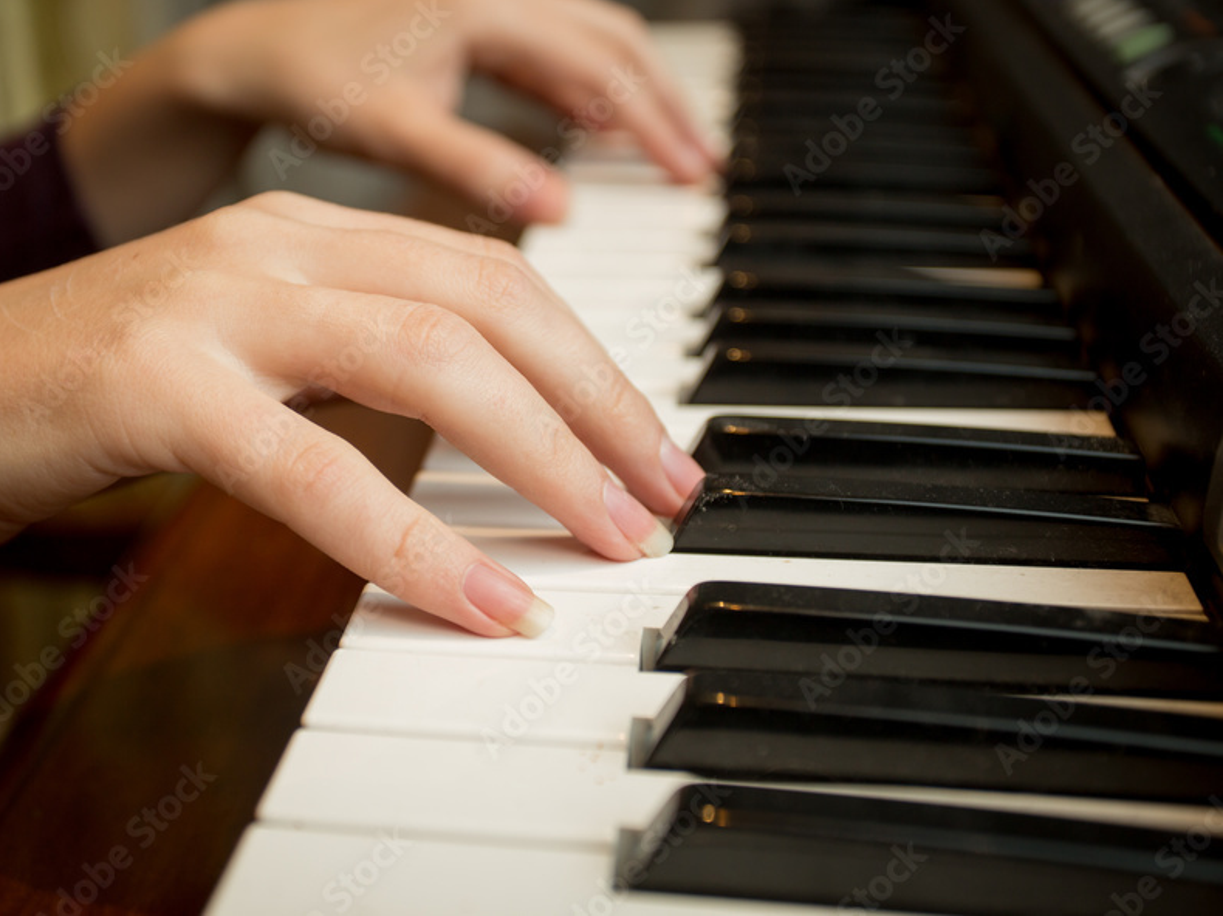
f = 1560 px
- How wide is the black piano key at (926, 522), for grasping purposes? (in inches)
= 0.5
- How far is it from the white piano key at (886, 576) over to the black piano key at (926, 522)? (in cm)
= 1.8
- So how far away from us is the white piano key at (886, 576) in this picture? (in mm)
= 265
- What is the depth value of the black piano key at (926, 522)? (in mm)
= 276
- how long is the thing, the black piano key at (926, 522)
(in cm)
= 8.8
